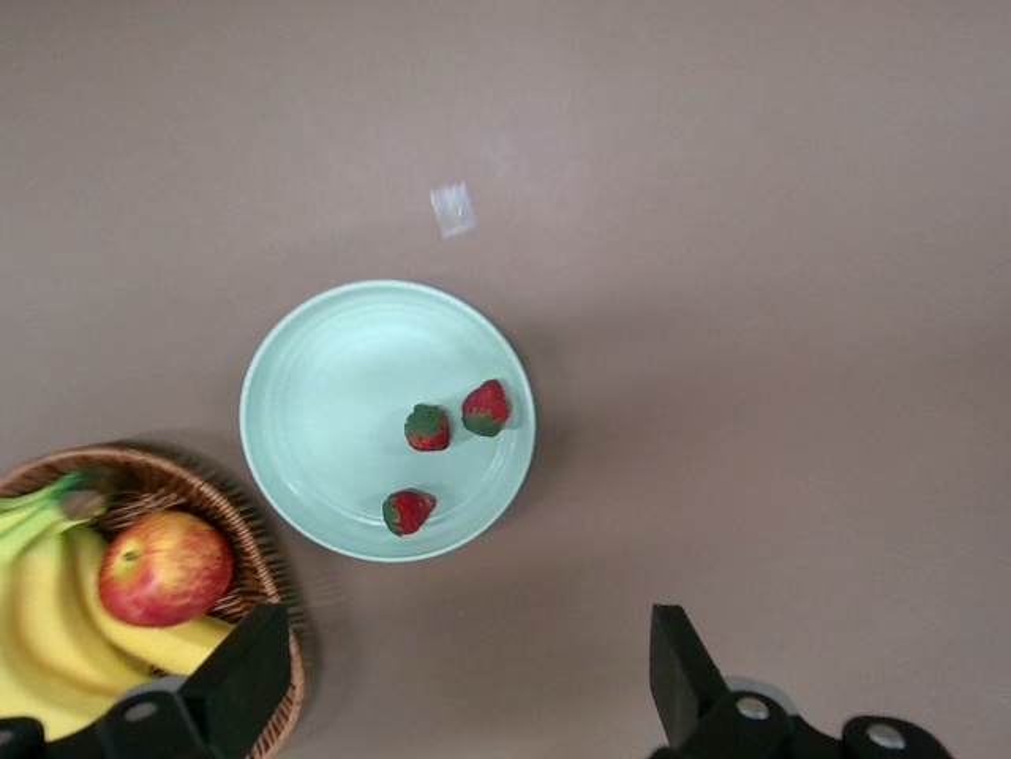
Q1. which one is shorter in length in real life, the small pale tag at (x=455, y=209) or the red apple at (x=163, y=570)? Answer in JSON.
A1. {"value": "small pale tag"}

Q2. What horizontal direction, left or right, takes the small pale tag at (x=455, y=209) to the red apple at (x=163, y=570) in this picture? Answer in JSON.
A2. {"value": "left"}

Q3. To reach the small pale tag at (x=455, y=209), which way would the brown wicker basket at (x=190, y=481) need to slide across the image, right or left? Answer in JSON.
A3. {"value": "right"}

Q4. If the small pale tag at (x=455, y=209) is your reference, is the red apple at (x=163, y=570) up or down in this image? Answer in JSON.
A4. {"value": "down"}

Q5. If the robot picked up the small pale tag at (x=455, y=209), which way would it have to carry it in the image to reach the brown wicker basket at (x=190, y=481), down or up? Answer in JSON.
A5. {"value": "down"}

